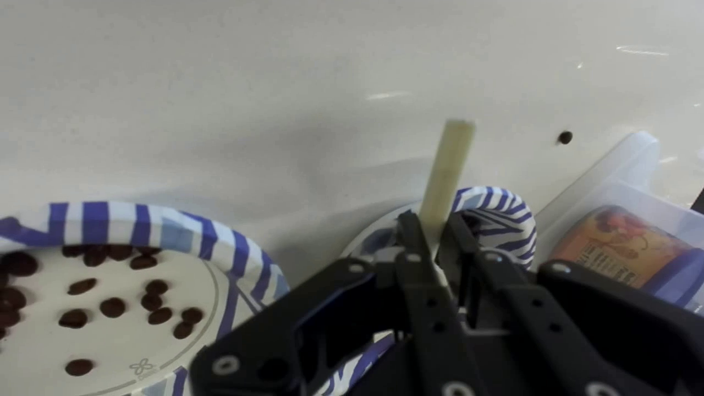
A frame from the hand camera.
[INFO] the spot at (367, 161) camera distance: 7.4 in
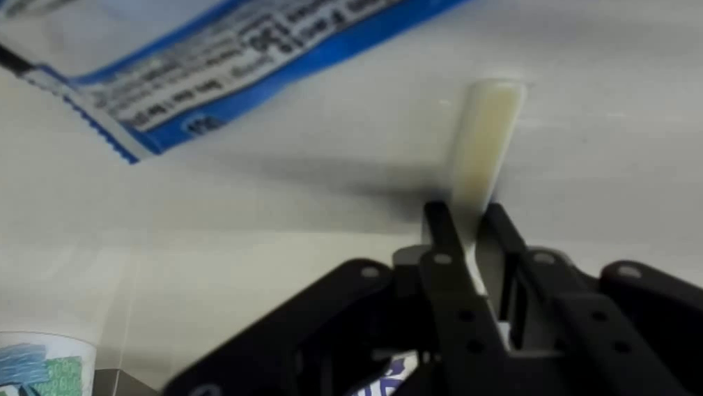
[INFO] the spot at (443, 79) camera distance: 4.5 in
